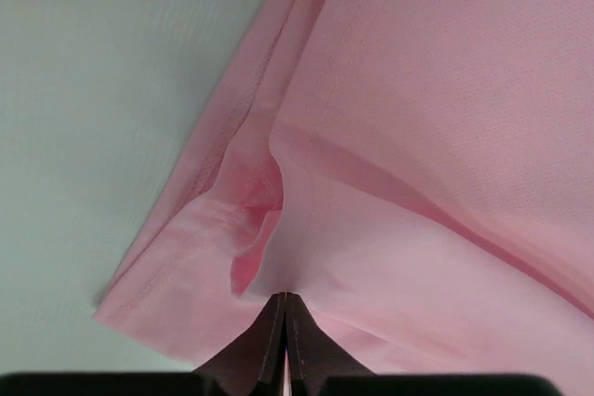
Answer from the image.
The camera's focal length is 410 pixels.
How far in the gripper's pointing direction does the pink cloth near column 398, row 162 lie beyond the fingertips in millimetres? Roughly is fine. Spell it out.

fifty-two millimetres

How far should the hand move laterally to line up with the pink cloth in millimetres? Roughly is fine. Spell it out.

right by forty-six millimetres

